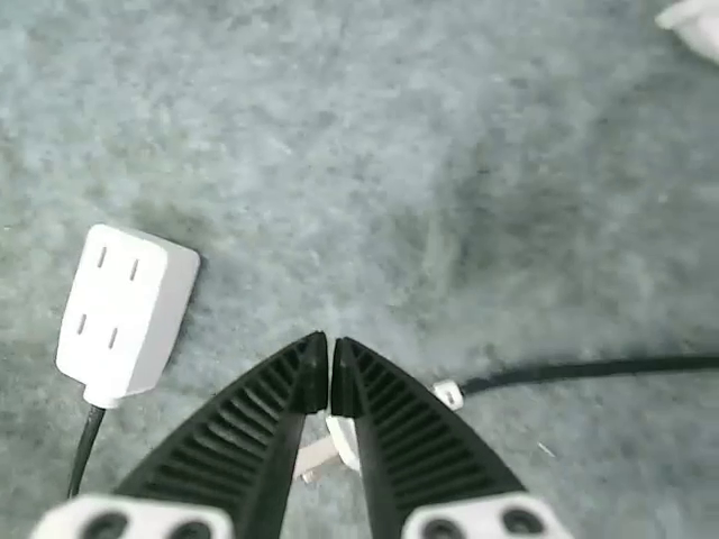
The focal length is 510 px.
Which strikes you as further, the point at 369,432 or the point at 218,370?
the point at 218,370

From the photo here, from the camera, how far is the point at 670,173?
0.137 meters

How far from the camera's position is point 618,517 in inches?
5.67

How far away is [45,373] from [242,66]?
0.430 ft

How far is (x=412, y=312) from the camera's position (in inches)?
6.05

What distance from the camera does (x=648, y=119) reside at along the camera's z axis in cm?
13.7

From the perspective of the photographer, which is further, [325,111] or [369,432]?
[325,111]

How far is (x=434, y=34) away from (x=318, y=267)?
0.254 ft

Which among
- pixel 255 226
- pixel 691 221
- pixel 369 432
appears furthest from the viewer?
pixel 255 226

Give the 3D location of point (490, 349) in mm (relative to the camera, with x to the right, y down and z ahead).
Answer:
(35, 24, 149)

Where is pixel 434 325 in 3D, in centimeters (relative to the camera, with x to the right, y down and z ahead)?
(1.9, 1.7, 15.3)

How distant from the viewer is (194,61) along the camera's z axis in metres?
0.166

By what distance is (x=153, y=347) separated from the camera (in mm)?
158

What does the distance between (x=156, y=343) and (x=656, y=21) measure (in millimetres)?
171

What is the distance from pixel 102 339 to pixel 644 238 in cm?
15.9

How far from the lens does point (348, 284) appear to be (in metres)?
0.158

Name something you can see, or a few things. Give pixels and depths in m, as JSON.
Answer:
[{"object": "white two-prong plug", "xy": [340, 440], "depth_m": 0.158}]

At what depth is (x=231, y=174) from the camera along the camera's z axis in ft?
0.538
